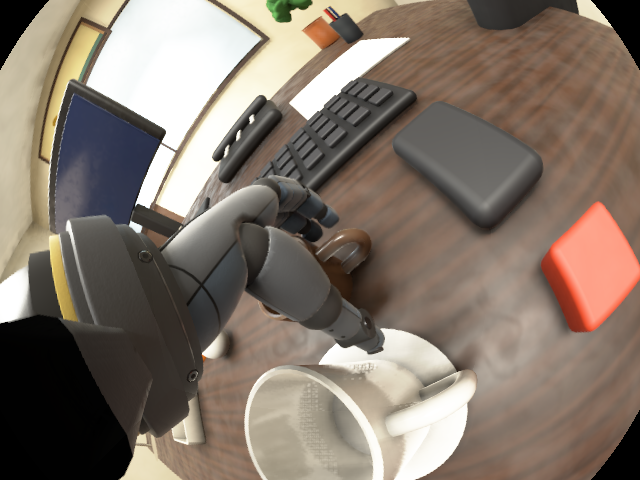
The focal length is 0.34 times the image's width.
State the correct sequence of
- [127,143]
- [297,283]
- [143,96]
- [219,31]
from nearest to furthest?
[297,283] → [127,143] → [219,31] → [143,96]

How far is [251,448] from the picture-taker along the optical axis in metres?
0.082

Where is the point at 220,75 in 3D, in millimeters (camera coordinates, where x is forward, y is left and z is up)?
(1247, 782, 1293)

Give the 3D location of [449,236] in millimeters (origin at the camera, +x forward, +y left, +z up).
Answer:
(144, -97, 3)

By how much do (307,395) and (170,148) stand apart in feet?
6.940

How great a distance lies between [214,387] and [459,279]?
0.380 meters

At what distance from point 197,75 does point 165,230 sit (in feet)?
4.790

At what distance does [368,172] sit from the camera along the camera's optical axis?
0.741 ft

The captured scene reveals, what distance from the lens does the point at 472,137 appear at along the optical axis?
0.125 m

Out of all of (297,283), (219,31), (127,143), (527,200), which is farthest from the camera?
(219,31)

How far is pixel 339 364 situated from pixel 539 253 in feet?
0.483

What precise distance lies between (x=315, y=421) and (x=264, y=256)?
0.143 metres

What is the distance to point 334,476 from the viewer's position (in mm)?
78

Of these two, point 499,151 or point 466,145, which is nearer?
point 499,151

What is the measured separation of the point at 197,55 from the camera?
1.053 metres

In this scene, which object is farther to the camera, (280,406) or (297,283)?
(280,406)

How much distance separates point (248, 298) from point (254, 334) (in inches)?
2.23

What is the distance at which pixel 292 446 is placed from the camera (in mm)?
98

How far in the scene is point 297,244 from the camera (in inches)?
3.20

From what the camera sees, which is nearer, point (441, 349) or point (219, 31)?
point (441, 349)

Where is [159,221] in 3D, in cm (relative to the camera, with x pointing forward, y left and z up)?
(56.5, 51.3, 5.9)

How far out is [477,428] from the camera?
0.245ft

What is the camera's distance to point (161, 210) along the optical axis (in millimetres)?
1890
